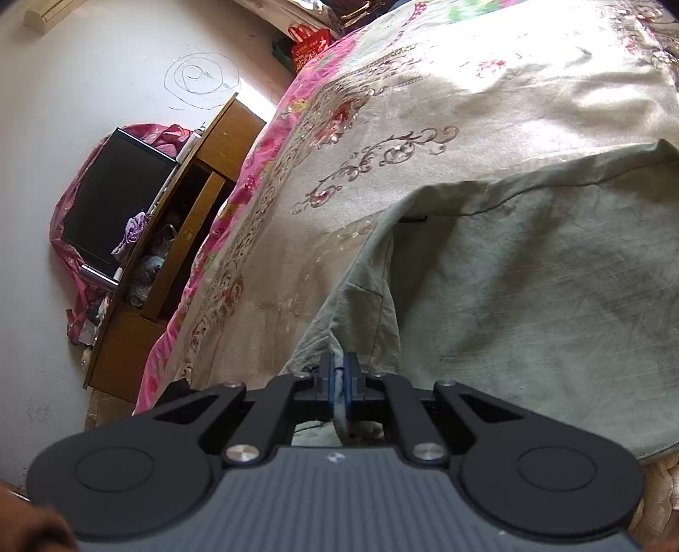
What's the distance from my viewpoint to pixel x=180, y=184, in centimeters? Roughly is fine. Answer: Around 117 cm.
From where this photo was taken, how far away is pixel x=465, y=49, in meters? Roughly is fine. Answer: Somewhere near 0.33 m.
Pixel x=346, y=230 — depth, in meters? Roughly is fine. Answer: It's roughly 0.31 m from the lens.
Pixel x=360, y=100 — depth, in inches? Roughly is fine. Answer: Pixel x=360, y=100 sits about 17 in away.
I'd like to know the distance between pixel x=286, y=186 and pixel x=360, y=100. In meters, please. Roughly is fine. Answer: I get 0.19 m.
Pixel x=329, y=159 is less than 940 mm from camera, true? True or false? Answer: True.
